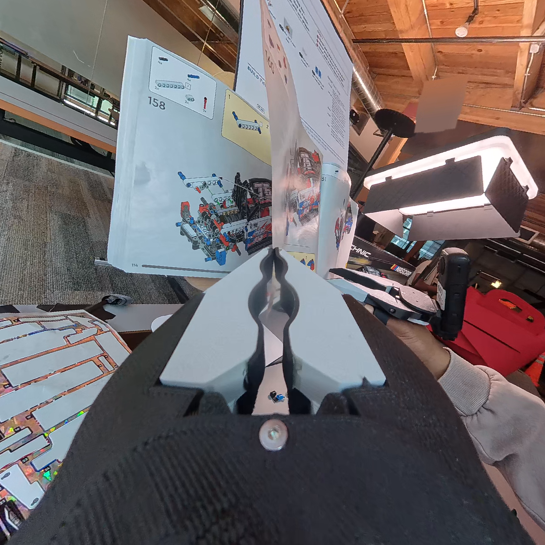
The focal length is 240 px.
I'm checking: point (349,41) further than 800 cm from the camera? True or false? False.
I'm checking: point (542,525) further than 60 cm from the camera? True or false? False.
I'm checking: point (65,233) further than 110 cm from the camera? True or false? True.
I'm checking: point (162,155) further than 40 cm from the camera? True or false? False.
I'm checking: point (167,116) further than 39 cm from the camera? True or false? False.
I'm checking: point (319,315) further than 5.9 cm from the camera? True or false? True.
